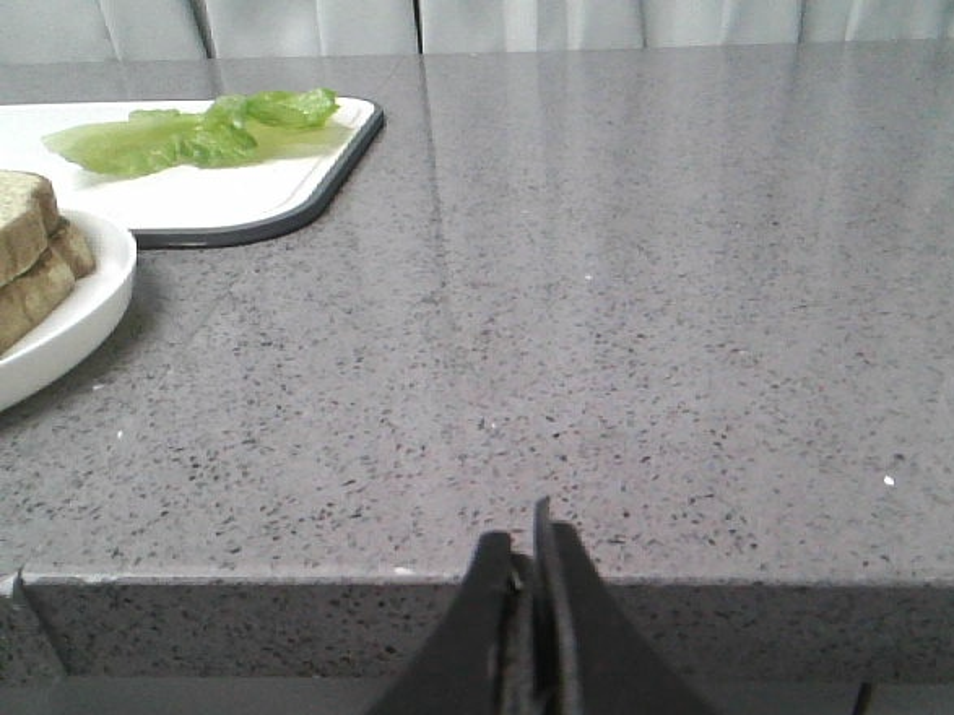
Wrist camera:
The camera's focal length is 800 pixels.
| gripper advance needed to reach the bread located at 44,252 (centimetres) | 21 |
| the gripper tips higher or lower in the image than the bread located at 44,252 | lower |
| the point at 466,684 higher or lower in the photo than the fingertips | lower |
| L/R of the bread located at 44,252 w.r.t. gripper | left |
